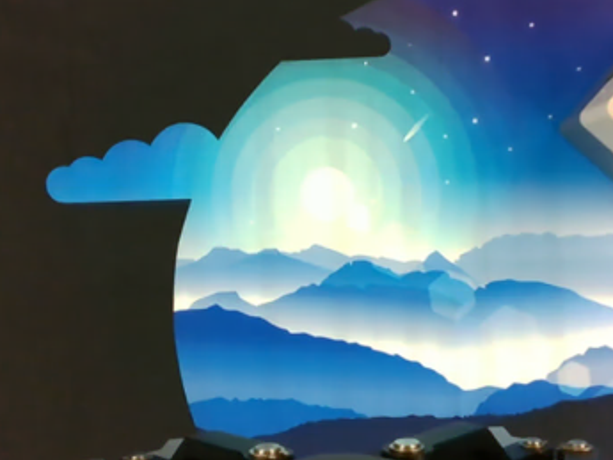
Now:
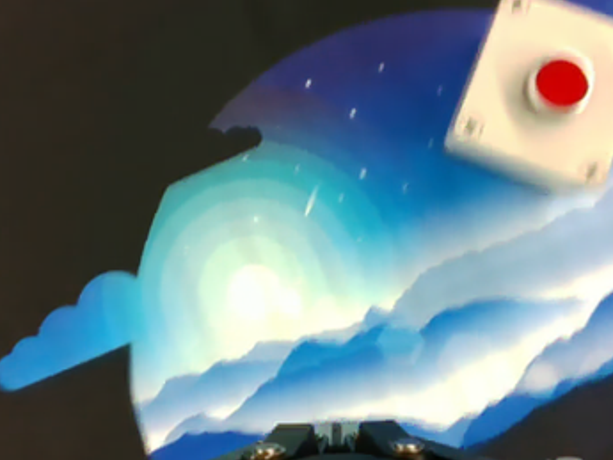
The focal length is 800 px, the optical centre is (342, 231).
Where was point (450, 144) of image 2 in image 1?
[587, 120]
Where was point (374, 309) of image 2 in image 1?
[437, 255]
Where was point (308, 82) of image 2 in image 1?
[454, 12]
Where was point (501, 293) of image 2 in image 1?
[564, 284]
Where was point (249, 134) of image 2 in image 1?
[379, 40]
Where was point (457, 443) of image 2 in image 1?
[470, 410]
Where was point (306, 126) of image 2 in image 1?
[438, 54]
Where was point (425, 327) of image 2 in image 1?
[480, 289]
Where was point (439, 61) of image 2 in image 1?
[590, 39]
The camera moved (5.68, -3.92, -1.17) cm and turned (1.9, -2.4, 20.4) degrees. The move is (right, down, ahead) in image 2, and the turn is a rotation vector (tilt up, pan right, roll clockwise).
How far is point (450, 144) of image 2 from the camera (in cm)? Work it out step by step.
In image 1: (587, 120)
Lens distortion: small
Without the rotation = (587, 120) rotated by (-1.9, 2.4, -20.4) degrees = (572, 60)
Parallax in x = 572 - 450 = 122 px
Pixels from centre = 572 - 342 = 230 px
Depth = (focal length * move right - pixels from centre * move ahead) / parallax = (800 * 5.68 - 230 * (-1.17)) / 122 = (4544 - (-269.1)) / 122 = 4813.1 / 122 = 39.5 cm
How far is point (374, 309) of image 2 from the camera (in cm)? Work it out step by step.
In image 1: (437, 255)
Lens distortion: small
Without the rotation = (437, 255) rotated by (-1.9, 2.4, -20.4) degrees = (478, 240)
Parallax in x = 478 - 374 = 104 px
Pixels from centre = 478 - 342 = 136 px
Depth = (focal length * move right - pixels from centre * move ahead) / parallax = (800 * 5.68 - 136 * (-1.17)) / 104 = (4544 - (-159.12)) / 104 = 4703.12 / 104 = 45.2 cm
